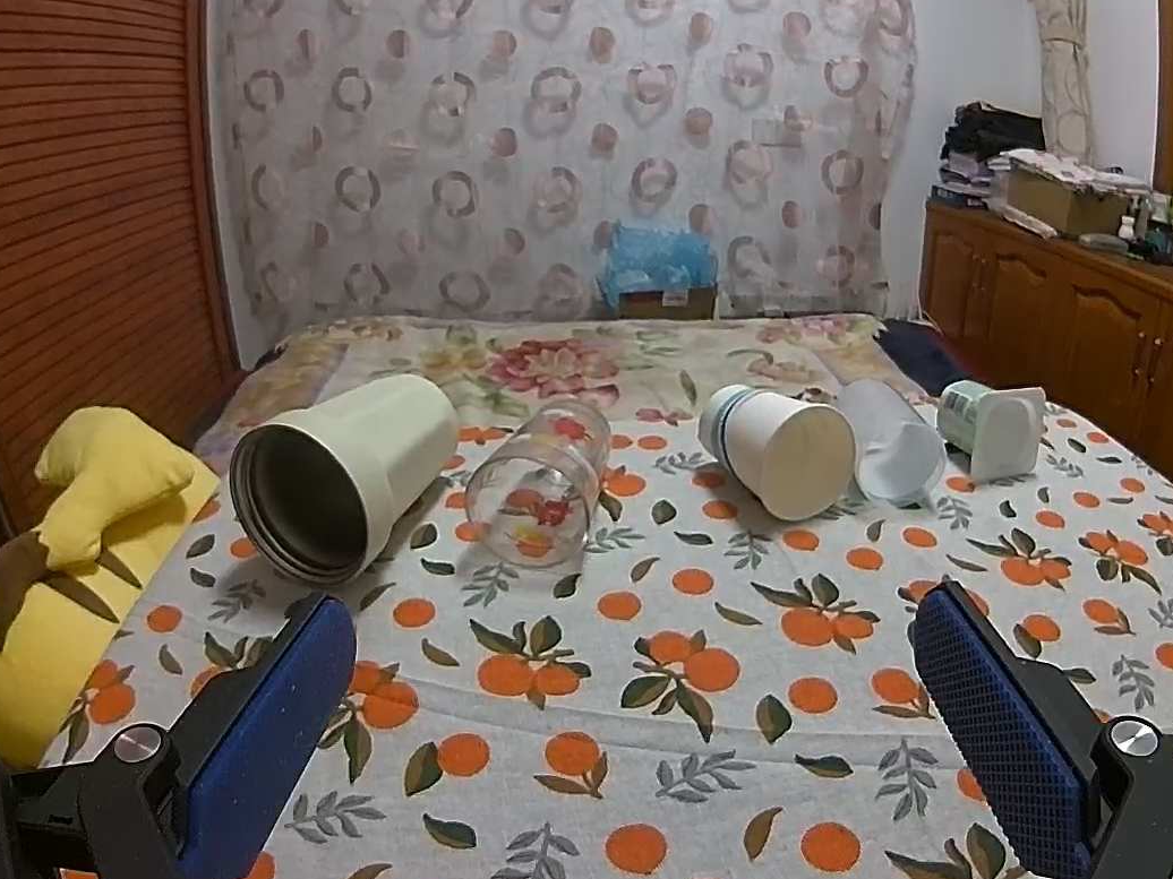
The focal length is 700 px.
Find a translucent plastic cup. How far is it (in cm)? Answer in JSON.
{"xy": [533, 494], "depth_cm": 34.8}
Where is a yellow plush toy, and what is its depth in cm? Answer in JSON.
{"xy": [68, 580], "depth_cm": 41.1}
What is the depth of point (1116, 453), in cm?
46.4
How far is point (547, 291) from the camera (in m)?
2.27
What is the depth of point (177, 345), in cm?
105.3
